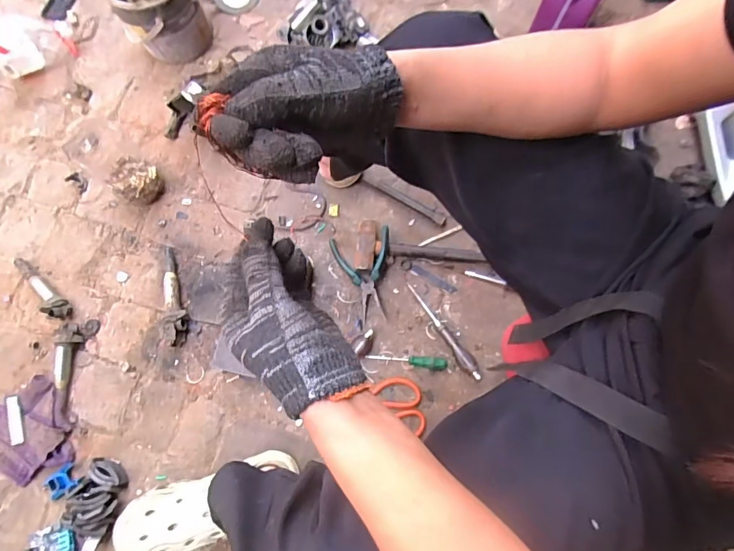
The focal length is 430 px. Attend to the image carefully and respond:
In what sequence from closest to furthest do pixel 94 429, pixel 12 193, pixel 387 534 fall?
pixel 387 534 < pixel 94 429 < pixel 12 193

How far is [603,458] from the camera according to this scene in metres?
0.386

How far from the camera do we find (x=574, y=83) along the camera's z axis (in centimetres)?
34.3

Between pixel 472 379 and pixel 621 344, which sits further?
pixel 472 379

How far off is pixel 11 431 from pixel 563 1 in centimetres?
125.8

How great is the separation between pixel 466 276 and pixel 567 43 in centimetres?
52.3

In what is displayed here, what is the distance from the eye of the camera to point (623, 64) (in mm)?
330

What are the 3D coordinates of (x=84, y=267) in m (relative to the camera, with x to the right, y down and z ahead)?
(-0.546, -0.014, 0.827)

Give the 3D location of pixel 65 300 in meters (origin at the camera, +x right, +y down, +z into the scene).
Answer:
(-0.558, 0.046, 0.793)

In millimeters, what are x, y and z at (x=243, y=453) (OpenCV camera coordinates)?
(-219, 315, 760)

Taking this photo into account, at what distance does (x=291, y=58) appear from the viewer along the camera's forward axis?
0.890ft

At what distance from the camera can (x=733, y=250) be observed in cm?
26.2

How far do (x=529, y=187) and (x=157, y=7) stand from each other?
76.5 cm

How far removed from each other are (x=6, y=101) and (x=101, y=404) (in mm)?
661

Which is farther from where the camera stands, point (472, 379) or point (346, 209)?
point (346, 209)

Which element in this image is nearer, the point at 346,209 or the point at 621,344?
the point at 621,344

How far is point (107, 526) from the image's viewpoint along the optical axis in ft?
2.285

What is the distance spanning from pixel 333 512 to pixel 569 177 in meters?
0.367

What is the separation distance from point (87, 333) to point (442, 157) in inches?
28.79

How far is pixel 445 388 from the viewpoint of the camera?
2.568 ft

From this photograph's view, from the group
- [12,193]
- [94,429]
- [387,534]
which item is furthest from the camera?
[12,193]

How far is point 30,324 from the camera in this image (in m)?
0.792

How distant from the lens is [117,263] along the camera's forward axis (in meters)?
0.832
